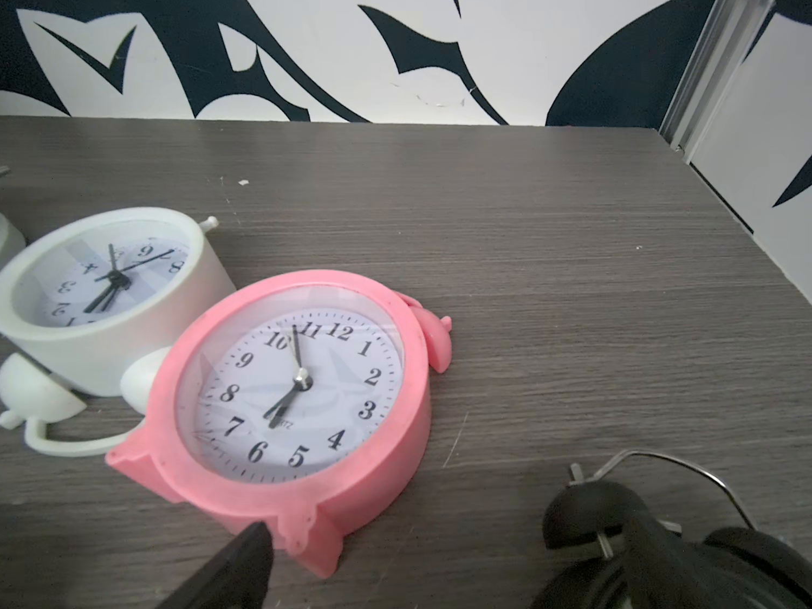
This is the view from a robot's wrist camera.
fingertips—the white alarm clock seen at [97, 297] distance in mm?
Answer:
204
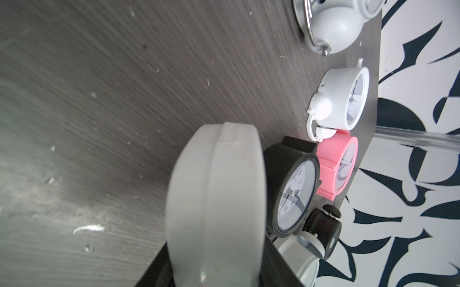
fingertips—the alarm clock seen at [291, 166] distance in mm?
Answer:
104
